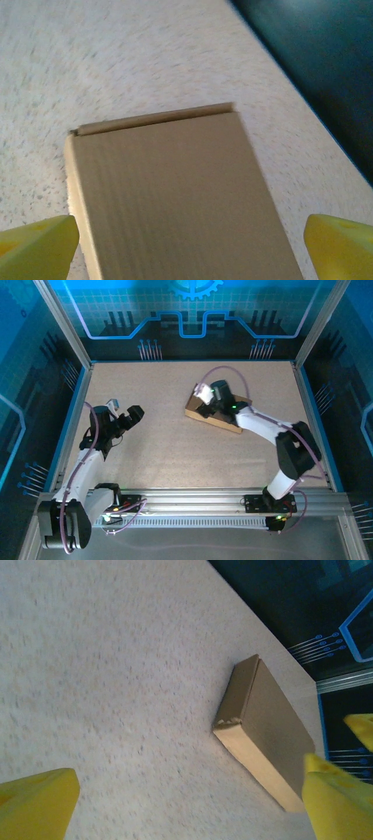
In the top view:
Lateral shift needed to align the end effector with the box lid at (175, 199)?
1.1 cm to the left
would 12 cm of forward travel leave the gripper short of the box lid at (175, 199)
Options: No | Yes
No
